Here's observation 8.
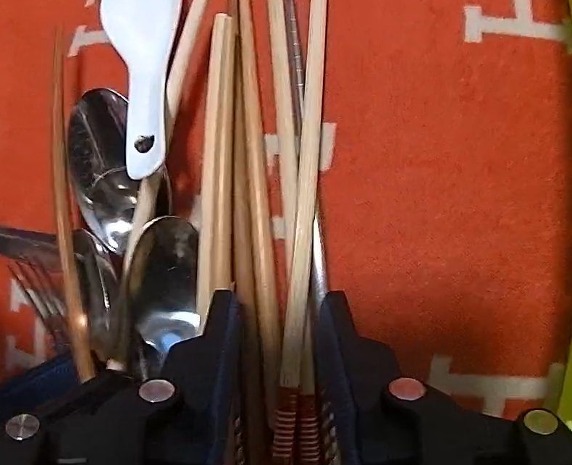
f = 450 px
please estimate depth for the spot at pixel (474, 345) 12.6 centimeters
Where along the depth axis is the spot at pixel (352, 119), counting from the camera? 14.4 centimeters
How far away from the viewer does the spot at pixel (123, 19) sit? 16.6 centimeters
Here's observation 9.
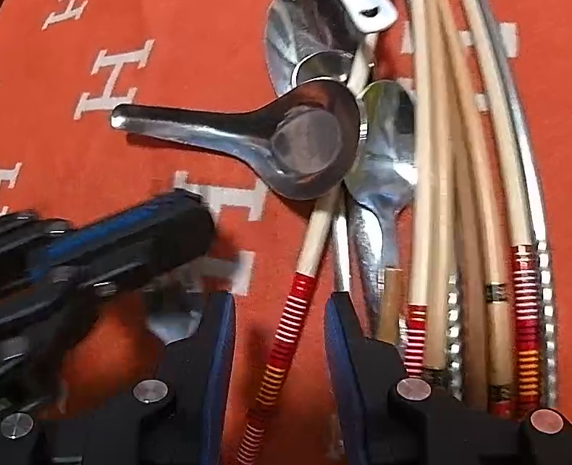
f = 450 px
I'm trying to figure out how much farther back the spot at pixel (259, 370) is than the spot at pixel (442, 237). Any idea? 2.4 centimeters
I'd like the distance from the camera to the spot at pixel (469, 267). 12.9 centimeters
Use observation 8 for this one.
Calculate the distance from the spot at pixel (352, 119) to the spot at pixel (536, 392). 10.9 centimeters
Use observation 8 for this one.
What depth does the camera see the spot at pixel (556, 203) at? 12.3 centimeters
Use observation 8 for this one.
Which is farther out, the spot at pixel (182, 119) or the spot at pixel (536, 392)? the spot at pixel (182, 119)
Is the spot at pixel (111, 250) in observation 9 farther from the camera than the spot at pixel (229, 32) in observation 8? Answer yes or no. no
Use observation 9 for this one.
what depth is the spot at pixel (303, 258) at 14.9 centimeters
